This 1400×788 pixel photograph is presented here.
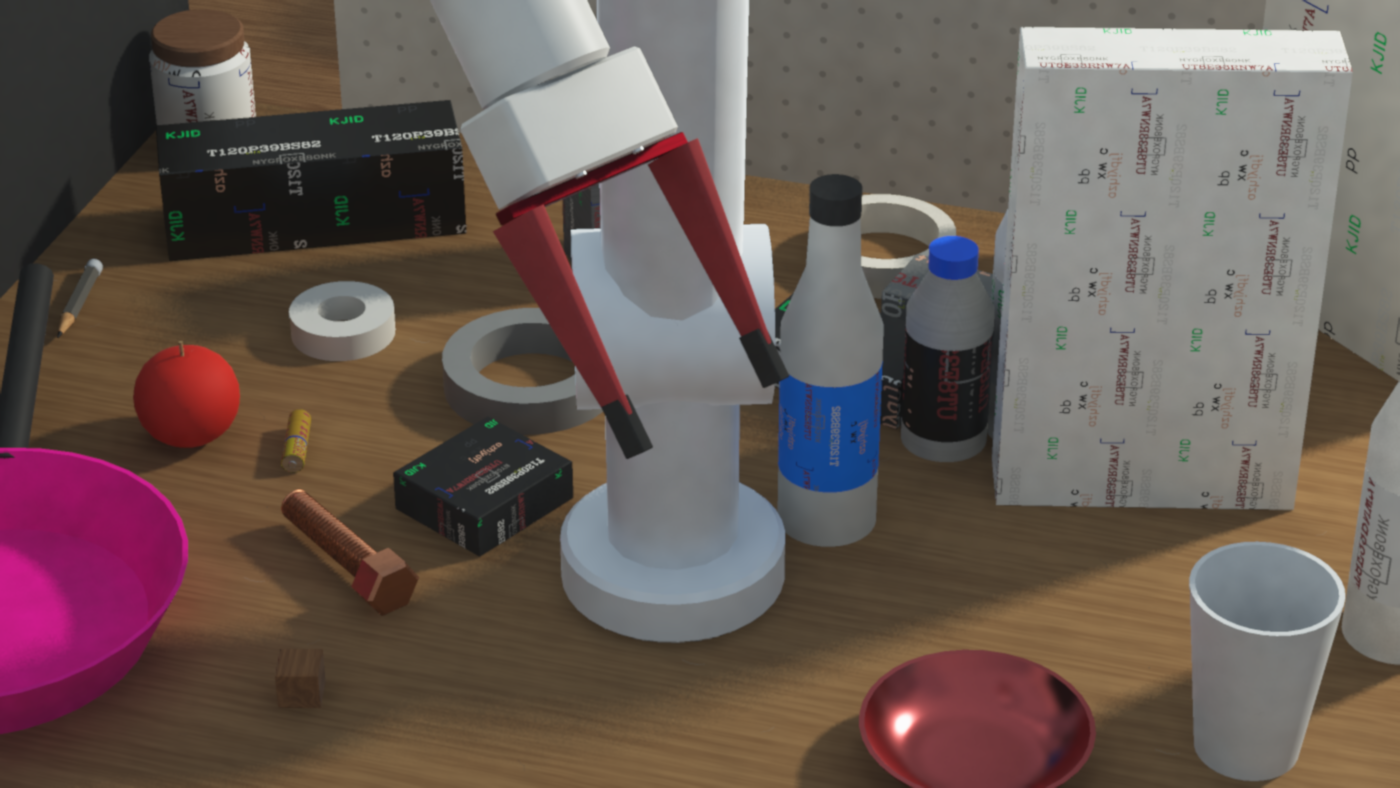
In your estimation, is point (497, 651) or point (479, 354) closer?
point (497, 651)

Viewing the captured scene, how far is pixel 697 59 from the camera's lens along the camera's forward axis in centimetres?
151.8

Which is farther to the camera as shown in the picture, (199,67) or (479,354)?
(199,67)

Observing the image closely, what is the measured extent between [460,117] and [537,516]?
85.3 cm

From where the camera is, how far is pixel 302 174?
2.066m

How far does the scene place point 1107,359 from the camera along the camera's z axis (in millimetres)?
1785

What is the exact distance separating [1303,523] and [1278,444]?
5.4 centimetres

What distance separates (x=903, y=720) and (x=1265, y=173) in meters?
0.372

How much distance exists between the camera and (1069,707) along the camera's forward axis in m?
1.657

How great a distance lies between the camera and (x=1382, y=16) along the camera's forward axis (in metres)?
1.866

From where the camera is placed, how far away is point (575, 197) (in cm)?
204.1

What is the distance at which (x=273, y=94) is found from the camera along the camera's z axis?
367.8cm

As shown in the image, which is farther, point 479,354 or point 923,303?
point 479,354

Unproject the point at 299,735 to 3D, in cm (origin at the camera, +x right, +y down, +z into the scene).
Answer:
(-22.1, 18.9, 166.9)

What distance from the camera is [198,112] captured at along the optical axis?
2.166 metres

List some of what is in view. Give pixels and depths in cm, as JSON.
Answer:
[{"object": "pencil", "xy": [79, 295], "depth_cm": 202.9}, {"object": "bottle", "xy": [948, 356], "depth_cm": 184.2}]

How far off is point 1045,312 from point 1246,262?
0.119 metres

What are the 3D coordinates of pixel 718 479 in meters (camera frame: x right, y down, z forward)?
(0.010, 0.049, 1.715)
